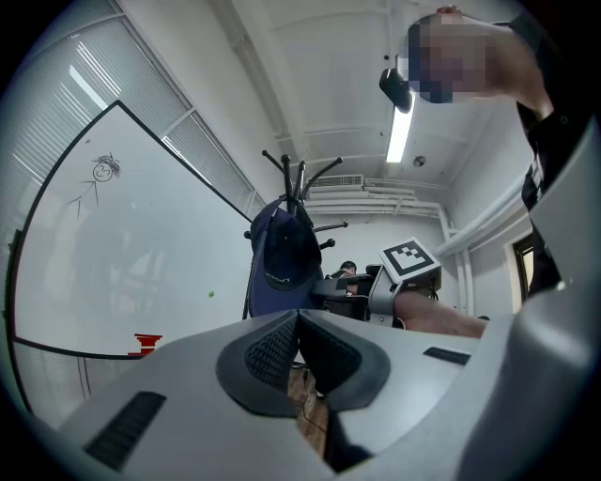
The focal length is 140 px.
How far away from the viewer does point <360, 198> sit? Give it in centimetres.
202.8 cm.
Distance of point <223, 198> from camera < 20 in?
No.
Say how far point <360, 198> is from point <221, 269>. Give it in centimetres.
It's about 205.1 cm.
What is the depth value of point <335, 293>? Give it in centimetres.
Maybe 18.7 cm.
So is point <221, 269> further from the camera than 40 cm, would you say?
Yes.
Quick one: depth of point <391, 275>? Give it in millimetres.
144 mm.
